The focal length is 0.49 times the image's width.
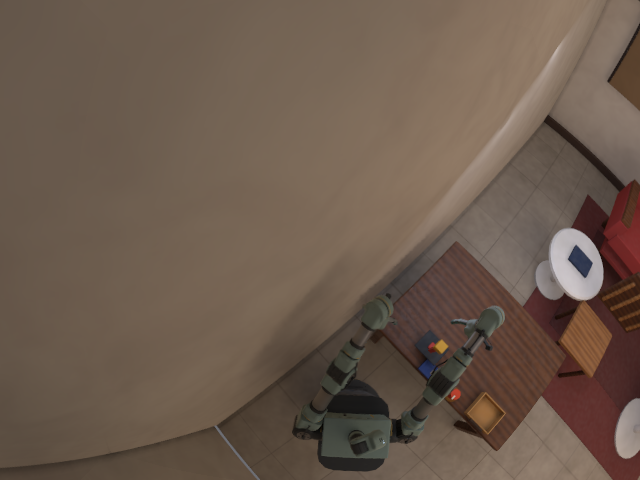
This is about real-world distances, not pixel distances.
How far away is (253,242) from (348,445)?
0.95 meters

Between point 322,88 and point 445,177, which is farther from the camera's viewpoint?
point 445,177

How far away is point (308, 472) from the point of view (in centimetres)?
210.8

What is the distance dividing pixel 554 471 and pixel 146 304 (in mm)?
3603

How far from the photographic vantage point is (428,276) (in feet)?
6.57

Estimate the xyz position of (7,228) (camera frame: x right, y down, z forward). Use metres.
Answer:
(-0.356, -0.013, 0.227)

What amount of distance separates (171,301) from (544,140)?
4788mm

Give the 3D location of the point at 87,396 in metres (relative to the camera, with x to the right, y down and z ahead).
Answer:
(-0.595, 0.400, 0.571)

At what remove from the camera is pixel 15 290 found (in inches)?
10.86

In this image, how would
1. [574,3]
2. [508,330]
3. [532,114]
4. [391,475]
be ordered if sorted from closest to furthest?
1. [574,3]
2. [508,330]
3. [391,475]
4. [532,114]

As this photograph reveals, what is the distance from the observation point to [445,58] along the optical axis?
622 millimetres

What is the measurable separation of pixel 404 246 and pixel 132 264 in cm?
173.7

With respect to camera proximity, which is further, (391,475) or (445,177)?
(391,475)

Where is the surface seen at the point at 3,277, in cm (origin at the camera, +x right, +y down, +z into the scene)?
(-40.6, 4.8, 25.1)

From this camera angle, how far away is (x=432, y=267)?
2027 millimetres

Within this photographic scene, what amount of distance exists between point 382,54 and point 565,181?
13.595ft

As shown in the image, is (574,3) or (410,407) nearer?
(574,3)

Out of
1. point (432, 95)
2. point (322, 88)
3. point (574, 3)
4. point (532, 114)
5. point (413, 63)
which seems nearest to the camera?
point (322, 88)

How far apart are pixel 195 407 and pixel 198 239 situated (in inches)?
50.08

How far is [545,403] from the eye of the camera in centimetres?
214.2

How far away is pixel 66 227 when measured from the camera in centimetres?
29.8

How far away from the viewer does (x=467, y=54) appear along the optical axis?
0.68m

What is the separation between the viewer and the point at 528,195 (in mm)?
3105
